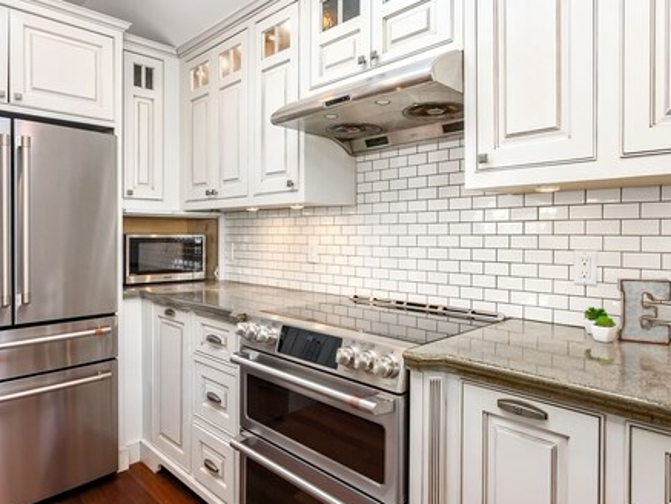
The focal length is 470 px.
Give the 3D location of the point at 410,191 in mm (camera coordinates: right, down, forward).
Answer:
(349, -284, 2182)

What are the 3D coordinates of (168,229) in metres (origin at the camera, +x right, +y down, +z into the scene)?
(-1.18, -0.16, 3.28)

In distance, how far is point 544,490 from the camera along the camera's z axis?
1.16m

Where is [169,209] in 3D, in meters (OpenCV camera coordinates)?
(-1.08, -0.28, 3.03)

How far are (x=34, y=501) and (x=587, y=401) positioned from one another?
8.28 feet

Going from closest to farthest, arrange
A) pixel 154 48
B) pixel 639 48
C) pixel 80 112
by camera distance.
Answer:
1. pixel 639 48
2. pixel 80 112
3. pixel 154 48

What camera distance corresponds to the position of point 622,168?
128 centimetres

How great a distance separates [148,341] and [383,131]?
178 cm

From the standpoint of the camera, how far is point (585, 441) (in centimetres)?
110

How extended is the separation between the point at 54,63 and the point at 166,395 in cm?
182

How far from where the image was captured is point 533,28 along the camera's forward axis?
1406 mm

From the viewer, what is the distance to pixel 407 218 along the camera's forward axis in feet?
7.22

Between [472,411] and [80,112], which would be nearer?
[472,411]

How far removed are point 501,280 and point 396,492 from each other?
90cm

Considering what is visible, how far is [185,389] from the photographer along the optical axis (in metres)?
2.42

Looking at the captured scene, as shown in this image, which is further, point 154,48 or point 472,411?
point 154,48

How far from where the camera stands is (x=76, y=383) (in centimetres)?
242

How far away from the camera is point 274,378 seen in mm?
1790

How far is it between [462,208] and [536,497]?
3.72ft

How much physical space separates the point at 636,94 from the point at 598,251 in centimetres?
59

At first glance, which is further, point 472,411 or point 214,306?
point 214,306

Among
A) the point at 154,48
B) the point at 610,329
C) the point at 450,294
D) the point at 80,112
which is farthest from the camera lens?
the point at 154,48

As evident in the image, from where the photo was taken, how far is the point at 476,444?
1.28 metres
